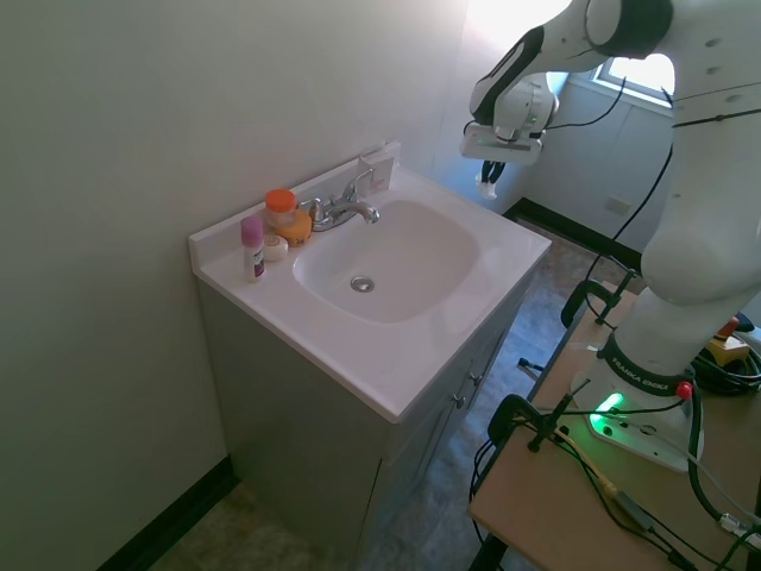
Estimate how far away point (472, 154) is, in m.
1.154
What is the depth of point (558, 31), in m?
0.771
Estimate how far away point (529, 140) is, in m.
1.126
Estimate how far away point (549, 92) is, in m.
0.962
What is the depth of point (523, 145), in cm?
114.8
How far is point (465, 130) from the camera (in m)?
1.124
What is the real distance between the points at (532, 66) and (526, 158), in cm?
36.8
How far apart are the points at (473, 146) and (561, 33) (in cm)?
38.9
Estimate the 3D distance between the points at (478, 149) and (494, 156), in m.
0.047
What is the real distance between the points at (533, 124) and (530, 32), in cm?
20.6
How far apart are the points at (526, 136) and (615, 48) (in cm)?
36.7
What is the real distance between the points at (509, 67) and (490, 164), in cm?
33.9
